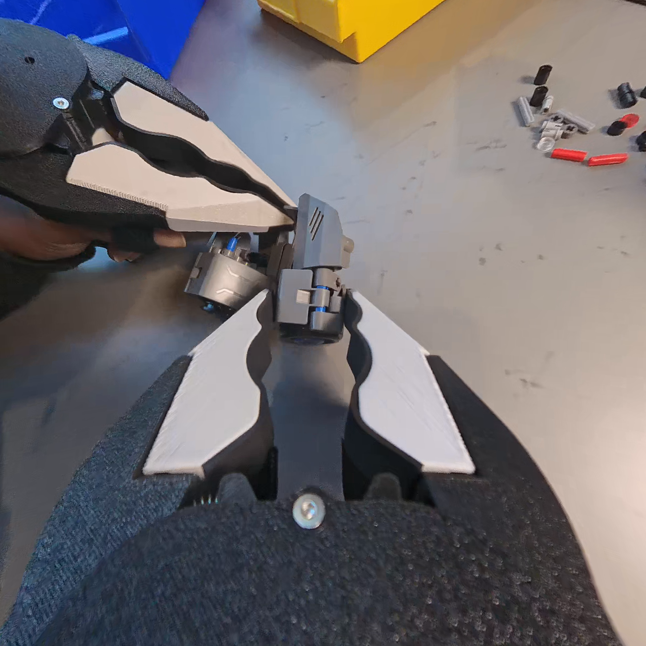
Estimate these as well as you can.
Input: Out of point (122, 310) and point (82, 83), which one is the farther away?
Output: point (122, 310)
Input: For the log: distance between point (122, 310) and point (610, 264)? In cm, please.
Output: approx. 30 centimetres
Input: Where along the depth axis is point (59, 46), counting from the camera? In cm, please.
Output: approx. 13 centimetres
Input: What distance separates point (82, 83) from point (59, 46)? In cm, please.
Output: approx. 2 centimetres
Input: Checking: how far is point (626, 360) from my camera right now? In cm, please.
Output: approx. 14 centimetres
Input: what's the gap in depth from point (610, 264) to point (110, 390)
In cm, please.
Output: approx. 4 centimetres
Input: At what distance from the camera does point (45, 39) appear? In cm, please.
Output: approx. 13 centimetres
Input: How long would a straight line from point (110, 390) to point (45, 39) be? In cm, please.
Output: approx. 19 centimetres
